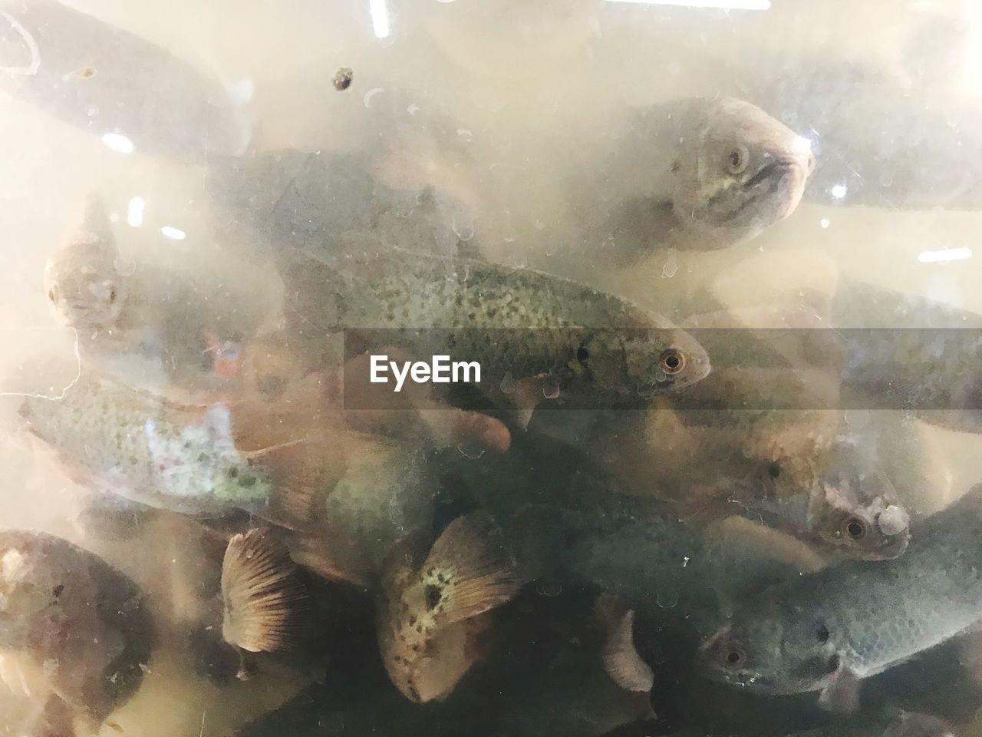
* **the silver fish at (149, 448) z distance from camera:** 0.309 m
* **width of the silver fish at (149, 448):** 0.039 m
